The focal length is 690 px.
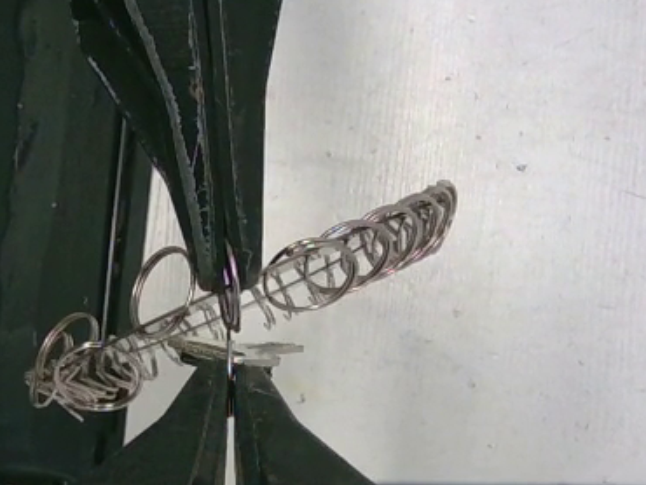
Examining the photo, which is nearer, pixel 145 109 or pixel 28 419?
pixel 145 109

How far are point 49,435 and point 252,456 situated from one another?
14.38 inches

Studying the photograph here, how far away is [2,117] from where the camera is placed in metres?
0.422

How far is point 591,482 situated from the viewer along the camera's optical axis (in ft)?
1.359

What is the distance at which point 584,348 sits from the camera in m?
0.420

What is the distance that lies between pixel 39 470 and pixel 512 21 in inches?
15.73

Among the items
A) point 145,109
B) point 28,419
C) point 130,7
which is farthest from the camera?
point 28,419

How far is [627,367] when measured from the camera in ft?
1.377

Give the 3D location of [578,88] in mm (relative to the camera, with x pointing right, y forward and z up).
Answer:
(149, 431, 90)

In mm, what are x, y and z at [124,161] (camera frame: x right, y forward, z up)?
(-124, 424, 51)

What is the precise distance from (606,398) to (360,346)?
14.7 centimetres

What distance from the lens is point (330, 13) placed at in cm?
43.2

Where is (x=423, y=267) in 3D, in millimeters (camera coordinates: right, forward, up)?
(59, 421, -16)

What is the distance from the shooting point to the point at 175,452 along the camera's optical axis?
89 mm

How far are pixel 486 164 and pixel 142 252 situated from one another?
0.215m

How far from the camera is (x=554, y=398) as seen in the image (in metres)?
0.417

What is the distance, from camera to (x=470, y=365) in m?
0.418

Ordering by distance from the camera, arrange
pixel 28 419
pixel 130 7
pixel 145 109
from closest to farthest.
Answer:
pixel 130 7
pixel 145 109
pixel 28 419

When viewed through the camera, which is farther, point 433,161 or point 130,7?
point 433,161

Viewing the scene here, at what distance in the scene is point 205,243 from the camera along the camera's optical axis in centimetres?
14.0

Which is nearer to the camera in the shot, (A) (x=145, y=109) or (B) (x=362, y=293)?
(A) (x=145, y=109)

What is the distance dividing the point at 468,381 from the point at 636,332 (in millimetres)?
101

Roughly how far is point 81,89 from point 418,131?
0.688ft
